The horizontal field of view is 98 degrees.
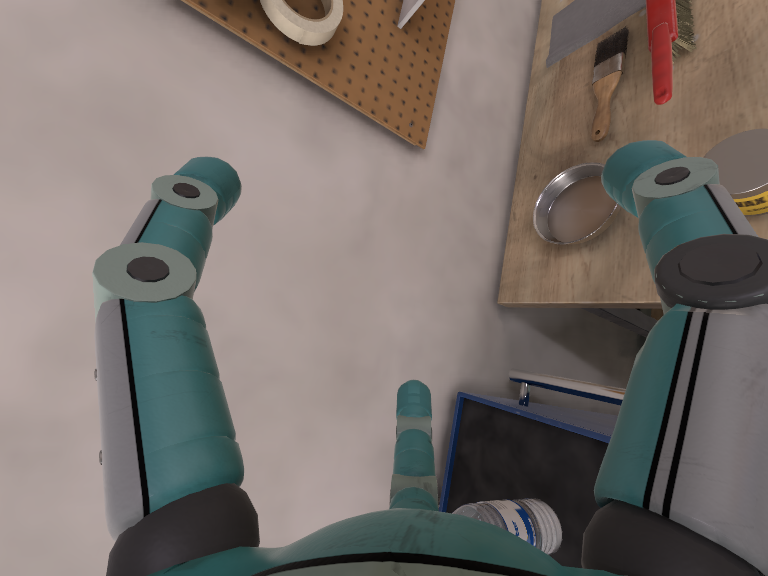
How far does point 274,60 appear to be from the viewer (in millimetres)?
488

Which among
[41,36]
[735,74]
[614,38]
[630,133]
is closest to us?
[41,36]

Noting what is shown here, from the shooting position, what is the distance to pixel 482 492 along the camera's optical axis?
54.1 centimetres

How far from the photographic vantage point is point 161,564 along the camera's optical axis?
4.1cm

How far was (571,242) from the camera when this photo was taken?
1.869 ft

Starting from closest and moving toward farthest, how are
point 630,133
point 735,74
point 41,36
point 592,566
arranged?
1. point 592,566
2. point 41,36
3. point 735,74
4. point 630,133

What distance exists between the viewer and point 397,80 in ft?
1.893

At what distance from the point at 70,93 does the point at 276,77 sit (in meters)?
0.241

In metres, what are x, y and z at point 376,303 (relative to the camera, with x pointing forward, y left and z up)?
(0.564, 0.013, -0.026)

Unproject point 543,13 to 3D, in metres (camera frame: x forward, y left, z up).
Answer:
(0.840, -0.399, 0.687)

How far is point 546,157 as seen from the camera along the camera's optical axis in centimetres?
71.3

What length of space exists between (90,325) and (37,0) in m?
0.348

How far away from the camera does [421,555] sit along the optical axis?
0.025 meters

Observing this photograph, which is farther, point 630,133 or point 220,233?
point 630,133

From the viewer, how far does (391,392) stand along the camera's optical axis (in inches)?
22.54

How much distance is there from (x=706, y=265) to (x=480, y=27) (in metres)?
0.895

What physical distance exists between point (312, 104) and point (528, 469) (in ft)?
2.084

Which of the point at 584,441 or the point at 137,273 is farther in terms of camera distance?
the point at 584,441

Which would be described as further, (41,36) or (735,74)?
(735,74)

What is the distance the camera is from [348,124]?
549mm

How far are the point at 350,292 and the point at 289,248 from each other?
0.384 ft

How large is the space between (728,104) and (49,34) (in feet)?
2.799

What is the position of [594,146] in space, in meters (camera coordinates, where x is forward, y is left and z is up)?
(0.628, -0.394, 0.265)
